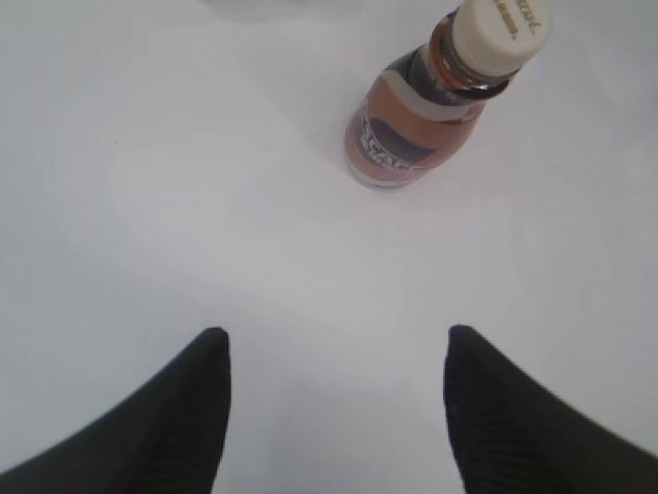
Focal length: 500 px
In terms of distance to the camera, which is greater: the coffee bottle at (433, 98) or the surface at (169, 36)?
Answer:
the surface at (169, 36)
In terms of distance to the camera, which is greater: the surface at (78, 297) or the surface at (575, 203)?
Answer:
the surface at (575, 203)
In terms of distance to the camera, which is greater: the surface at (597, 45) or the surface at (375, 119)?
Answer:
the surface at (597, 45)
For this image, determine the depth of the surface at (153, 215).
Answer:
29.7 centimeters
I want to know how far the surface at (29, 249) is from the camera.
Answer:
28.3 centimeters
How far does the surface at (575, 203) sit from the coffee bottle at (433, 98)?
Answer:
18.9 centimeters
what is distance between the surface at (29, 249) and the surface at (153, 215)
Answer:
6.8 centimeters
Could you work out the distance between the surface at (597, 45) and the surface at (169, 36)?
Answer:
29.8 centimeters
